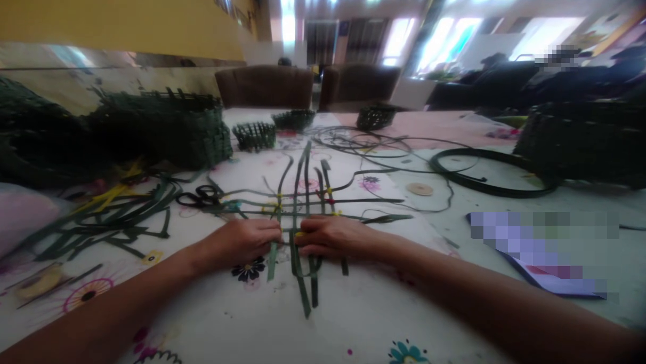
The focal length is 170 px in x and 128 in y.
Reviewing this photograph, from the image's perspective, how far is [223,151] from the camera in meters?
0.457

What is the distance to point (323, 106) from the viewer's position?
1597 millimetres

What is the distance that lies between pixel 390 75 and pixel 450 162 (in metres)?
1.517

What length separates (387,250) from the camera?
0.221 meters

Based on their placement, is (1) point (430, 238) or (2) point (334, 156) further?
(2) point (334, 156)

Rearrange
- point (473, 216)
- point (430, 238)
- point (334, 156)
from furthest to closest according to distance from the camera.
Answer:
1. point (334, 156)
2. point (473, 216)
3. point (430, 238)

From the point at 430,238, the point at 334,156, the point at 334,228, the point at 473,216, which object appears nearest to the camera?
the point at 334,228

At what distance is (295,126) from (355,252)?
724 mm

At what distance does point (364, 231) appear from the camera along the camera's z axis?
24.6cm

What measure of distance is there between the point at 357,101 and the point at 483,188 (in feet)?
5.044

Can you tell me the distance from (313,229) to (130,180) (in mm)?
494

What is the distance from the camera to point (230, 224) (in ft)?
0.731

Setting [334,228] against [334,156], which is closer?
[334,228]

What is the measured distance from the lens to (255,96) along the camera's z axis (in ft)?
4.073

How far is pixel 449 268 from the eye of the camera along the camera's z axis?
0.212 meters

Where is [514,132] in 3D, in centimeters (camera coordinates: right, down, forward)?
(74.0, -25.4, 78.4)

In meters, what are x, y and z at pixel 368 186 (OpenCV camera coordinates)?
(0.110, 0.015, 0.438)

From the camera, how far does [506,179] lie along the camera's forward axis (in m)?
0.526

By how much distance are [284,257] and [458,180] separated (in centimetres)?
51.0

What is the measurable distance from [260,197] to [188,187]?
0.200 m

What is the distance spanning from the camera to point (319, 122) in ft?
2.841

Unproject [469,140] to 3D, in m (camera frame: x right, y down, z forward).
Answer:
(0.574, -0.217, 0.771)
